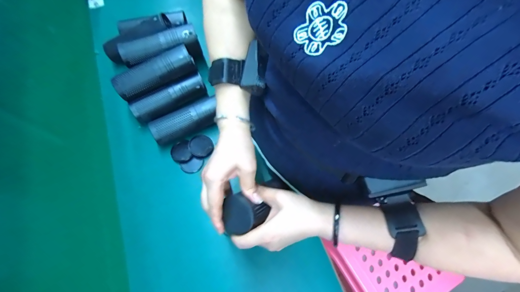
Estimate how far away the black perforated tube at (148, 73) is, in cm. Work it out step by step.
Edge pixels: (116, 91), (191, 56)
Physical size ≈ 17.3 cm
Size in the image = √((191 - 116)² + (91 - 56)²) = 83 px
Focal length ≈ 250 px
Depth = focal length · physical size / size in the image = 250 · 17.3 / 83 = 52.1 cm
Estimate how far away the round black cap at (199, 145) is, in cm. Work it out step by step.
Edge pixels: (188, 146), (214, 146)
Physical size ≈ 5.5 cm
Size in the image = 214 - 188 = 26 px
Depth = focal length · physical size / size in the image = 250 · 5.5 / 26 = 52.9 cm
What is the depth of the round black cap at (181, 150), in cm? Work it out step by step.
Edge pixels: (178, 142), (184, 163)
Physical size ≈ 4.5 cm
Size in the image = √((184 - 178)² + (163 - 142)²) = 22 px
Depth = focal length · physical size / size in the image = 250 · 4.5 / 22 = 51.1 cm
